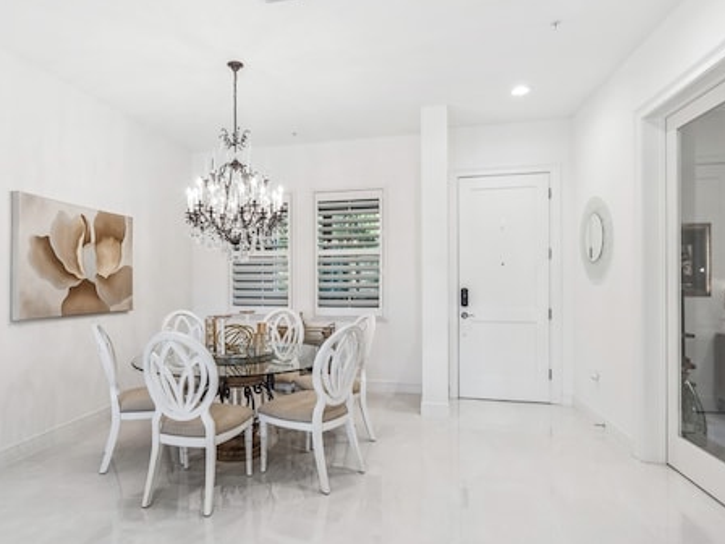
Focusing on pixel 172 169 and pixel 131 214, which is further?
pixel 172 169

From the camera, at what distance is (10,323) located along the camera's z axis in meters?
3.12

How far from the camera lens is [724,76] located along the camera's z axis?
112 inches

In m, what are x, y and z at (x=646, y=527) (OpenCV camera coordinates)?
(1.38, 1.26, 2.62)

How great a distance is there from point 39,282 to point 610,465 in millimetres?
4119

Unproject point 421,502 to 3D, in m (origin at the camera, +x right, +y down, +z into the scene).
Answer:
(0.31, 1.28, 2.79)

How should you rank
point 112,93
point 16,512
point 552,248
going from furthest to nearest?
point 552,248
point 112,93
point 16,512

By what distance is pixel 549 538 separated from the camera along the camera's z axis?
2463 mm

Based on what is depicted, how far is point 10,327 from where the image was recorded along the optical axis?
312 cm

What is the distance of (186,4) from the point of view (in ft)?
8.91

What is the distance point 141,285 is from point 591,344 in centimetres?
420

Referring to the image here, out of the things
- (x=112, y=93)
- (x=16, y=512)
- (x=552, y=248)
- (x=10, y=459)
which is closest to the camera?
(x=16, y=512)

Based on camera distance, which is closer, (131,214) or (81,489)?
(81,489)

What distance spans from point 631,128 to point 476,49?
123cm

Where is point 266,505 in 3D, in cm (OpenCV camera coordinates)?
(-54, 129, 267)

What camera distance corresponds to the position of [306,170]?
570 cm

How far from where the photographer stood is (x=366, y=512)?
2.64 metres

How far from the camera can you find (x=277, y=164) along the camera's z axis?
5769 mm

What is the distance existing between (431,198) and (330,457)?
2.40m

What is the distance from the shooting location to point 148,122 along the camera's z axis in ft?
15.5

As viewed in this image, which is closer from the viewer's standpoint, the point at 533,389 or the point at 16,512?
the point at 16,512

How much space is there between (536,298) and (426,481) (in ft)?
8.83

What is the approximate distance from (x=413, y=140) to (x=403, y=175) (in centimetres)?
40
